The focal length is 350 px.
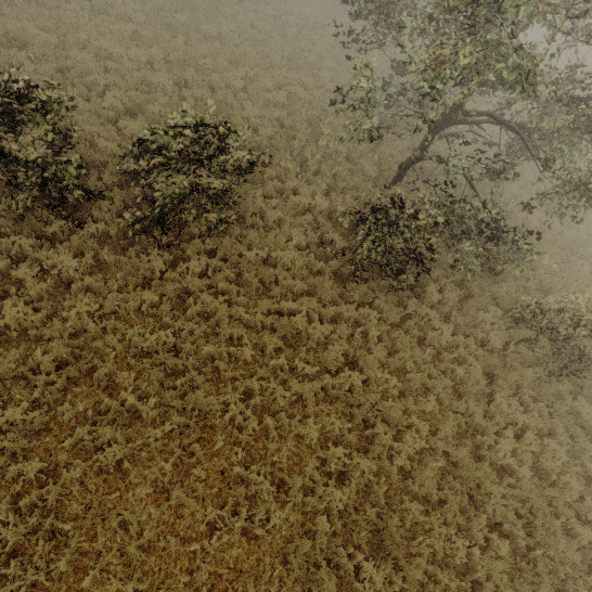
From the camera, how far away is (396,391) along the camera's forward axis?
7619mm

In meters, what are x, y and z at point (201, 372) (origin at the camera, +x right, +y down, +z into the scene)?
(-1.87, 1.51, 6.98)

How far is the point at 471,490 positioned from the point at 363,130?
844 cm

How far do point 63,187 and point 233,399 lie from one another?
215 inches

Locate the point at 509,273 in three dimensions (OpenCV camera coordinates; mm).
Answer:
(7535, -792, 11963)

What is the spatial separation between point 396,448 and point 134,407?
17.3 feet

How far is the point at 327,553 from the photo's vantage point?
5.96m

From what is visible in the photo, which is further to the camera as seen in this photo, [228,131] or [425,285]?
[425,285]

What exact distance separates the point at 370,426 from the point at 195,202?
711 cm

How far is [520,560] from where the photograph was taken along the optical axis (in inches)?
271

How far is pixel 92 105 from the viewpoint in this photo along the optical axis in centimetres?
1015

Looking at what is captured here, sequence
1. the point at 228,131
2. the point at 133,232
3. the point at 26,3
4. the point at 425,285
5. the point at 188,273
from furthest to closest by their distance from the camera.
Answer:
the point at 26,3
the point at 425,285
the point at 188,273
the point at 133,232
the point at 228,131

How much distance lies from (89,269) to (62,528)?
4609 mm

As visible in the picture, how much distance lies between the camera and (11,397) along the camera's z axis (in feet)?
19.4

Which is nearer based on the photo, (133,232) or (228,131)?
(228,131)

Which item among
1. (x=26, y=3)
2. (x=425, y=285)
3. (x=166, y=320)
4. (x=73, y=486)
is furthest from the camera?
(x=26, y=3)

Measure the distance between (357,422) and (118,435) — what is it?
4.41 metres

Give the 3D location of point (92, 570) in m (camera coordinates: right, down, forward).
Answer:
(-2.85, 3.86, 5.07)

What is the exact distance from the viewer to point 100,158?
9.17 m

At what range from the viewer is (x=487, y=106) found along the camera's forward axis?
2232 cm

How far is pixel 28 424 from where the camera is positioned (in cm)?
556

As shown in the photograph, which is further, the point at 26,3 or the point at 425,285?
the point at 26,3

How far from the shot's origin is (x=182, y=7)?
16364 mm
